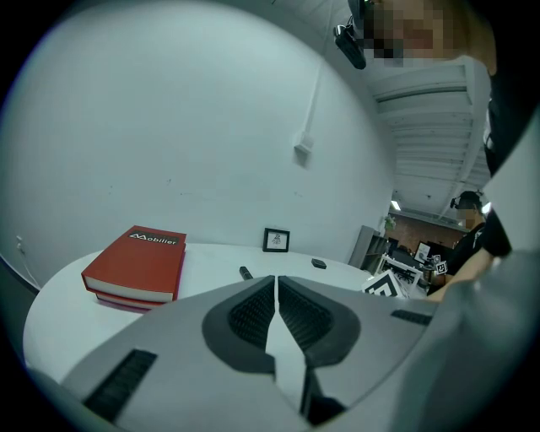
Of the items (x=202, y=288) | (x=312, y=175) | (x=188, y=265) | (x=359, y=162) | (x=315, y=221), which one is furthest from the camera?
(x=359, y=162)

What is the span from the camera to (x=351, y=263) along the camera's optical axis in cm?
115.8

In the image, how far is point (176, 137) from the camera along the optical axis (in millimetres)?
366

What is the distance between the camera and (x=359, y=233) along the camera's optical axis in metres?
1.157

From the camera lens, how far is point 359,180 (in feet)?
3.146

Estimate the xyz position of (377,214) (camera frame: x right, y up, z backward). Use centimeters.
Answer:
(133.9, 1.6, -134.3)

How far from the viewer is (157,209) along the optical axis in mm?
390

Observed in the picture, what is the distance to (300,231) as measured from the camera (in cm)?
74.6

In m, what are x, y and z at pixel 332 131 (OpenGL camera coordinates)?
(0.394, 0.557, -0.698)

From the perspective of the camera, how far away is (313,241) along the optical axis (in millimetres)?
822

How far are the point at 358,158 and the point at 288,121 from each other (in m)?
0.716

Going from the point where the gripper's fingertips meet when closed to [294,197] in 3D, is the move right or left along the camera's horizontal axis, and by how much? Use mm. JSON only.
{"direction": "right", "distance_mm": 115}

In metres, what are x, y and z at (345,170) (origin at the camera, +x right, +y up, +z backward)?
(0.544, 0.341, -0.835)

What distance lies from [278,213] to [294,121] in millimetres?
494

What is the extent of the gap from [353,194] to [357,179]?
135mm

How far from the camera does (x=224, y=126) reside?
43.5 centimetres

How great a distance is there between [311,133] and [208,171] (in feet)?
1.918

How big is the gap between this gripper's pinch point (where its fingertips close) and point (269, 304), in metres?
0.028

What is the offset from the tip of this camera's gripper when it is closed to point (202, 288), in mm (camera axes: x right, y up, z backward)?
(-175, -124, -152)

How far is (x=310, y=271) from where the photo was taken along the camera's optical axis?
20.67 inches

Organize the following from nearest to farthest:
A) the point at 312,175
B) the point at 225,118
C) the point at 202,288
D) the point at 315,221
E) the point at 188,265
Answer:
the point at 202,288
the point at 188,265
the point at 225,118
the point at 312,175
the point at 315,221

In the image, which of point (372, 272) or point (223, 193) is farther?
point (372, 272)

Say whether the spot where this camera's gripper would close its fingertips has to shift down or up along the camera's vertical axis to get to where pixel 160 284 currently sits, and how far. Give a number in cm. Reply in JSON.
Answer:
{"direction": "down", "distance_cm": 6.2}

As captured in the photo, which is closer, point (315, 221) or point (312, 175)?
point (312, 175)

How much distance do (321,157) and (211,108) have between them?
624 millimetres

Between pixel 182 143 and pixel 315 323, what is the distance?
0.591 metres

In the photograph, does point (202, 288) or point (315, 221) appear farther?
point (315, 221)
